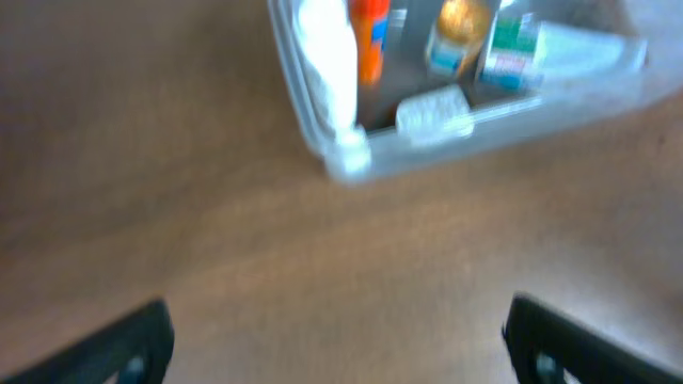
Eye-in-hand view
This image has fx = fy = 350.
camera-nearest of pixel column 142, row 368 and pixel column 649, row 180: Pixel column 142, row 368.
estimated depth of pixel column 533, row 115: 30cm.
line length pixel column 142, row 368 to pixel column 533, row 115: 32cm.
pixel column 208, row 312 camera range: 26cm.
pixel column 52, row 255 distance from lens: 27cm.
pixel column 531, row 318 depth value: 8cm.
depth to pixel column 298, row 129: 30cm.
